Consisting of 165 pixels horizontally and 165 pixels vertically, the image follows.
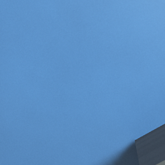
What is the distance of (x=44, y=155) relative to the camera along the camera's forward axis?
0.159 m

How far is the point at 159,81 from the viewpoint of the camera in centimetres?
14.2

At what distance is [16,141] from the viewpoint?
0.521 ft

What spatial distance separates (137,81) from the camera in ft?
0.469

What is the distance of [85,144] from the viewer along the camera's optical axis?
0.509 ft

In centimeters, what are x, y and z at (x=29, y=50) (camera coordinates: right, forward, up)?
(-2.8, 14.4, 1.7)

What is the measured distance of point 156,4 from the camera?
13.2cm

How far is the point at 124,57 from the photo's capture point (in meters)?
0.140

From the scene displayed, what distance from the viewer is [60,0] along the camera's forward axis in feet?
0.446

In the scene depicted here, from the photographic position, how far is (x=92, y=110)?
15.0cm
